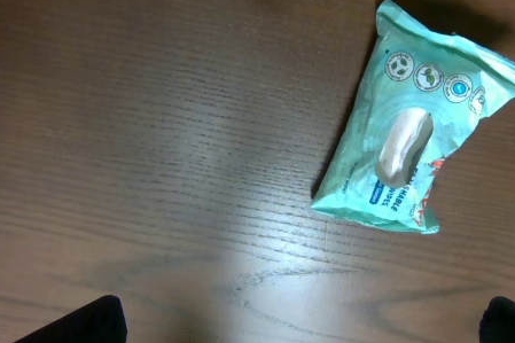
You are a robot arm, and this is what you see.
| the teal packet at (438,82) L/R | right |
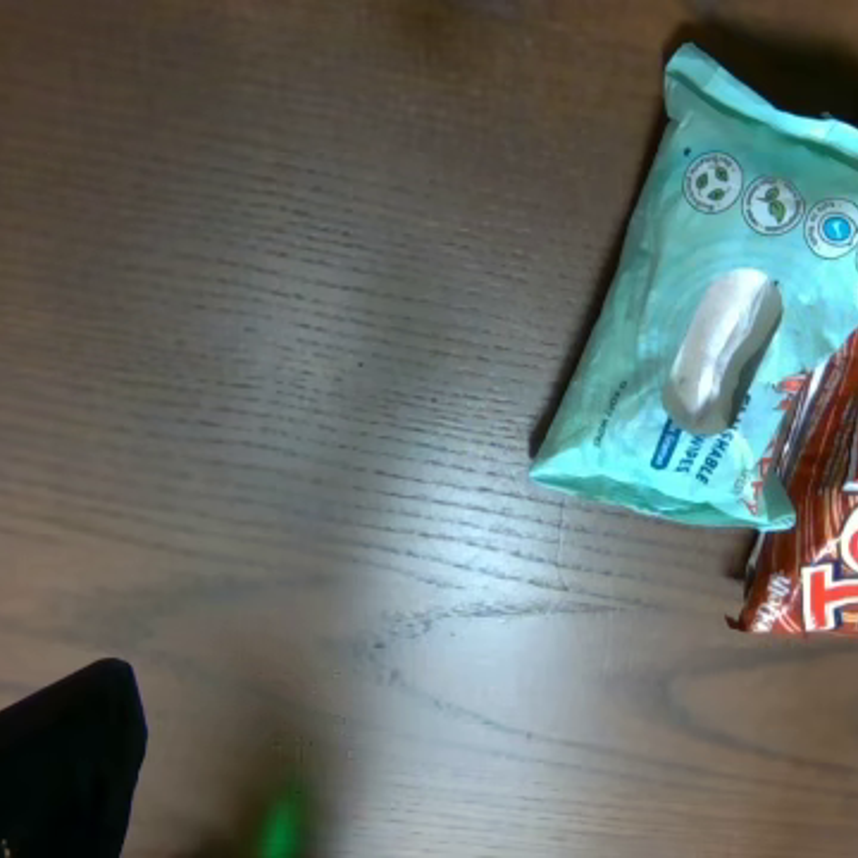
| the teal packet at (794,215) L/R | right |
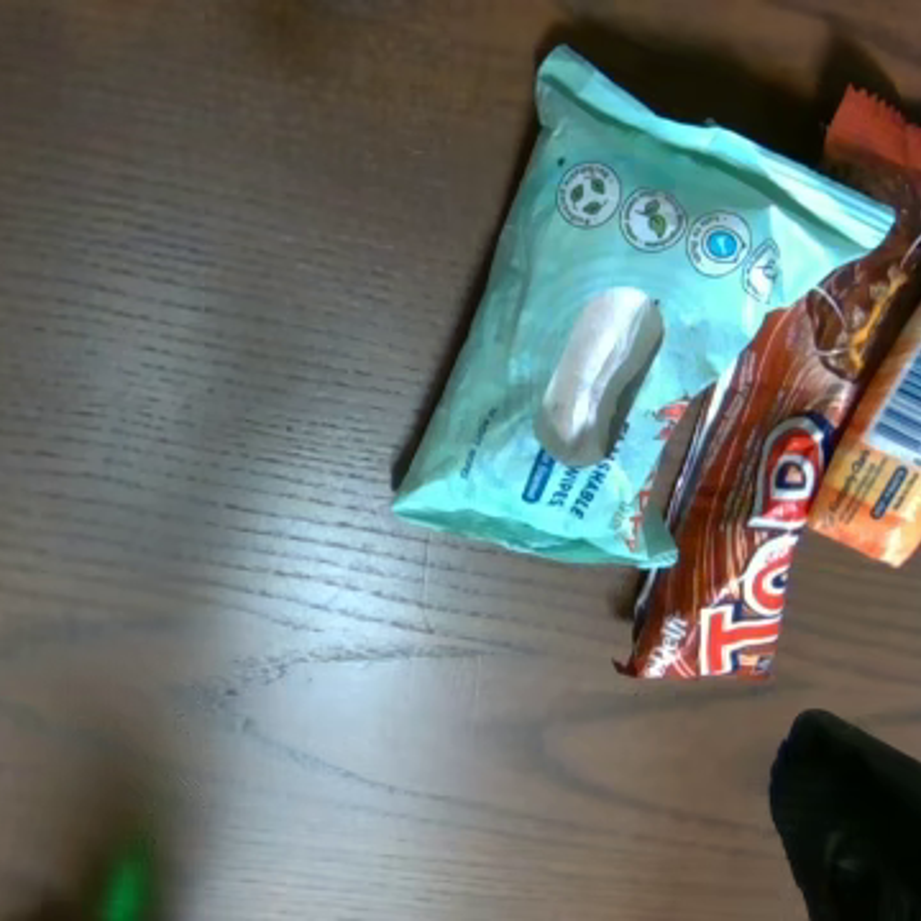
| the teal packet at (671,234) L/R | right |
